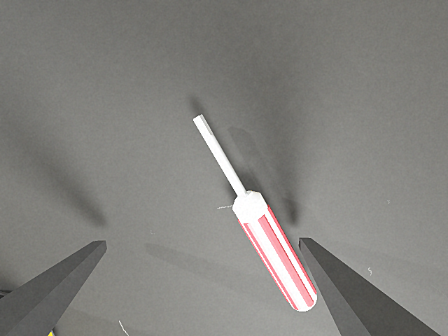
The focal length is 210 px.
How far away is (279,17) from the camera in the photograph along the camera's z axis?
0.09 m

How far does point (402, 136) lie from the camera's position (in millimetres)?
106

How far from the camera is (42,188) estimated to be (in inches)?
4.42

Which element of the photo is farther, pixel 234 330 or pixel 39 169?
pixel 234 330

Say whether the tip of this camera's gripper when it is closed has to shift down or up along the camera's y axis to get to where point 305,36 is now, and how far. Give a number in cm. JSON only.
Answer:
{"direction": "up", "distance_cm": 9.8}

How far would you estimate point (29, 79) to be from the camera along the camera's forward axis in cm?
9.8

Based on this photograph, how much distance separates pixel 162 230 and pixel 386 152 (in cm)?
12.5

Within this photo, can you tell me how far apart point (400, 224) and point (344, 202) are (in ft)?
0.12

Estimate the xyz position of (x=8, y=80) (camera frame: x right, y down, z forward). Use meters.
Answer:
(-0.100, -0.040, 0.098)

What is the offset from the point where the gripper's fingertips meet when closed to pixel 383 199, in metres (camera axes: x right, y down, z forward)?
(0.097, -0.022, 0.004)

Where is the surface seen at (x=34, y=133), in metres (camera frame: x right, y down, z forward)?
(-0.093, -0.017, 0.105)

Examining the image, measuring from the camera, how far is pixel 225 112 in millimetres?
102

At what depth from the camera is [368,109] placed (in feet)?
0.34

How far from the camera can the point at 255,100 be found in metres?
0.10

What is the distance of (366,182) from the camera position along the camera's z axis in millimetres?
112

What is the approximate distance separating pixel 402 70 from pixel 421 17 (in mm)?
22

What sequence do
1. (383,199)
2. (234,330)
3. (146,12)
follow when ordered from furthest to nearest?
1. (234,330)
2. (383,199)
3. (146,12)

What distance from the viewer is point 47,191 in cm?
11.3

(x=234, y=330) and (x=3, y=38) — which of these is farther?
(x=234, y=330)

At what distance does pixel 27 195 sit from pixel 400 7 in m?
0.20

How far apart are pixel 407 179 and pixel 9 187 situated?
20.9 centimetres

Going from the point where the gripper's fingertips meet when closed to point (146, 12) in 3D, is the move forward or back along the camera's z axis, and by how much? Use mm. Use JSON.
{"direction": "back", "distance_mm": 20}

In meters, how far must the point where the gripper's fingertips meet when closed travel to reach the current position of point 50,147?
0.09

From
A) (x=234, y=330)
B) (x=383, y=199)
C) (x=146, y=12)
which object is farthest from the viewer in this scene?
(x=234, y=330)

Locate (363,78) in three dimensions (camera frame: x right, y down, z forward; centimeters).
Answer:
(6.5, -4.2, 9.9)

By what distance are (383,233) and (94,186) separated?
0.529ft
